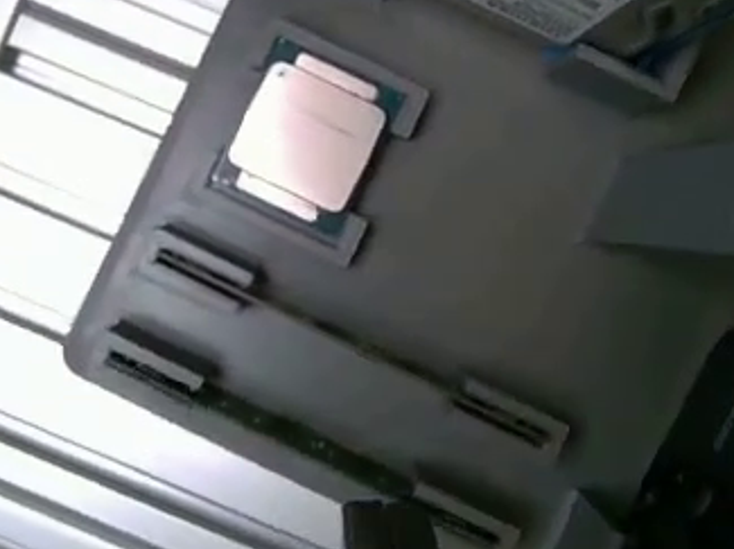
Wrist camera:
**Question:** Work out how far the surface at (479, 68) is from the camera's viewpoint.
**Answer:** About 30.0 centimetres from the camera.

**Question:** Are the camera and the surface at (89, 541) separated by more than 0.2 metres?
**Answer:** yes

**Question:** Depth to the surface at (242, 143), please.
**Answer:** Around 28.4 centimetres.

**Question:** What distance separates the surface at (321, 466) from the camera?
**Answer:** About 29.2 centimetres.

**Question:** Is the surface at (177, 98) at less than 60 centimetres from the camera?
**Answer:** yes

